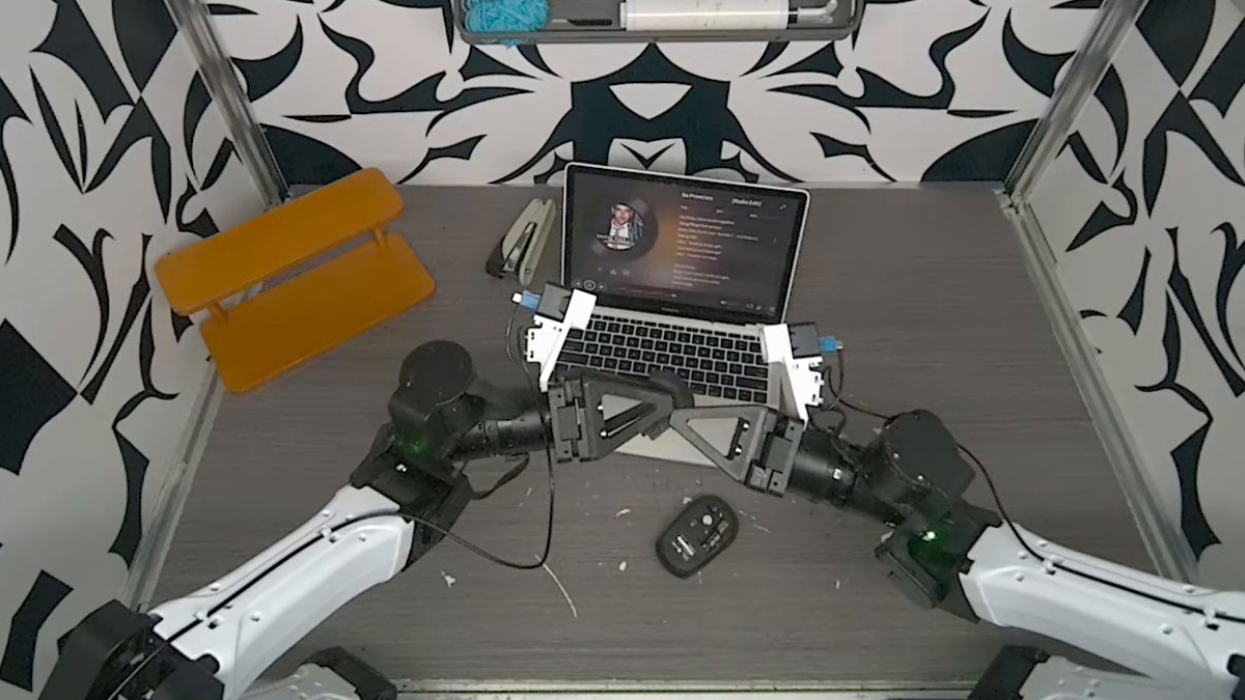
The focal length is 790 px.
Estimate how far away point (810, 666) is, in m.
0.801
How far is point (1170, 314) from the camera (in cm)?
94.9
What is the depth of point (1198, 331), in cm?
90.5
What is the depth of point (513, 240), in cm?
111.8
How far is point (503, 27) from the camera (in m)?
0.922
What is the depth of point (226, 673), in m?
0.435
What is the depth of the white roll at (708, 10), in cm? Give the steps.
Edge pixels: (619, 10), (796, 10)
True span ~ 20.4 cm
Span in pixels = 796 - 619 = 177 px
Distance = focal length * true span / span in pixels = 790 * 20.4 / 177 = 91.1 cm
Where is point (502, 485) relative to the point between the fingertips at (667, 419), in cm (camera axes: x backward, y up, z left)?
-0.7, -5.9, 14.2
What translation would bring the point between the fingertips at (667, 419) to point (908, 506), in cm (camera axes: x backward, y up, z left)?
7.3, -5.2, -17.9
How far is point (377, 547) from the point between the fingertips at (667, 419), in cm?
25.4
